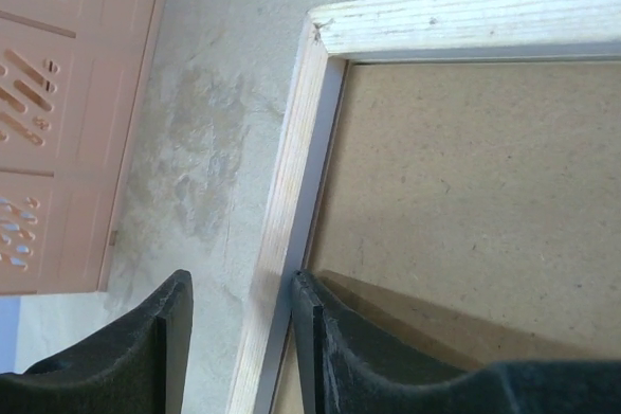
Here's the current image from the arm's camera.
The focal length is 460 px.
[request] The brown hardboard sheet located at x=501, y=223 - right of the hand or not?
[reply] Yes
